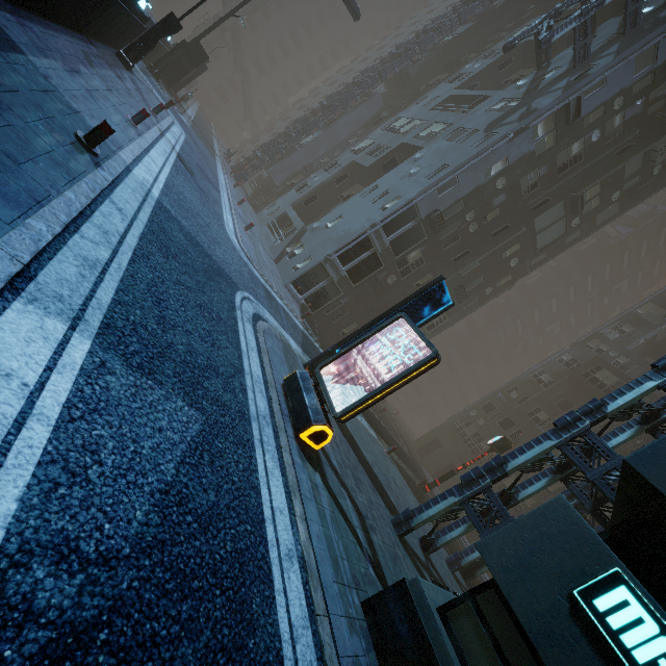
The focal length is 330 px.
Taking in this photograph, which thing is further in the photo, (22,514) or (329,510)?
(329,510)

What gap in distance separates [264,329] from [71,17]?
1034 centimetres

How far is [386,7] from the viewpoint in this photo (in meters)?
66.7

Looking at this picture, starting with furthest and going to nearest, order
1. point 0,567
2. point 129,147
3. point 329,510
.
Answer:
point 129,147
point 329,510
point 0,567

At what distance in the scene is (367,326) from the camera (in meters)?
10.9

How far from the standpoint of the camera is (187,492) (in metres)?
3.45

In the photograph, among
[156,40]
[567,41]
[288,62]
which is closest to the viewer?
[156,40]

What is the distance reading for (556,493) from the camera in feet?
84.9

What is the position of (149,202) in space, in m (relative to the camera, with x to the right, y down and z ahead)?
(-4.10, -2.91, 7.43)

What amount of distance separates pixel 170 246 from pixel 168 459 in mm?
5029

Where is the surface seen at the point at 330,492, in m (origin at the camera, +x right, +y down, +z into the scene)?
(-0.05, 3.26, 6.79)

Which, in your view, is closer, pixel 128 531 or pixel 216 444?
pixel 128 531

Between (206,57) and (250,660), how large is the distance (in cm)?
3193

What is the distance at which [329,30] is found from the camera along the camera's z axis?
2606 inches

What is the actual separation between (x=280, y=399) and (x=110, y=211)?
15.4ft

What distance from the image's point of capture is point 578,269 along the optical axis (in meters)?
48.8

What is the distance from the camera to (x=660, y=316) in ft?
104

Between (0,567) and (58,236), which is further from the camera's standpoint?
(58,236)

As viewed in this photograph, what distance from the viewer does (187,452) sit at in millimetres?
3809

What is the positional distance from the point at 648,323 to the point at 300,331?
35.9m

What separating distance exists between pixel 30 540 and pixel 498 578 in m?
5.39

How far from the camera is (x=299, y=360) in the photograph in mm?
11188

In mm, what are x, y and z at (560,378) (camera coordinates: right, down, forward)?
(22213, 4422, 32531)
